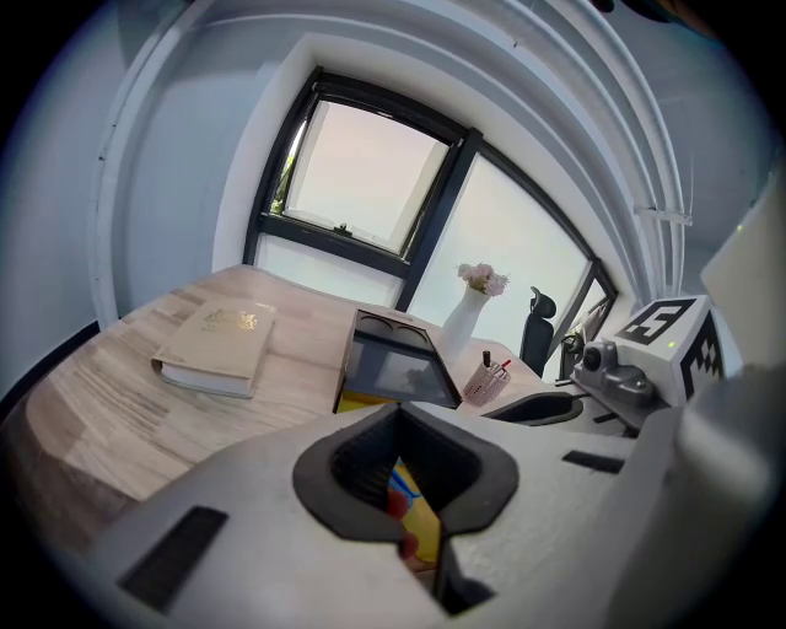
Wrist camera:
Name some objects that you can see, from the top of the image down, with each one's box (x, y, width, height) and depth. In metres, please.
- pink flower: [457, 263, 53, 33], 0.470 m
- white vase: [438, 286, 52, 78], 0.533 m
- black office chair: [521, 286, 35, 91], 0.963 m
- black tray: [334, 310, 128, 102], 0.351 m
- pen holder: [464, 361, 47, 46], 0.402 m

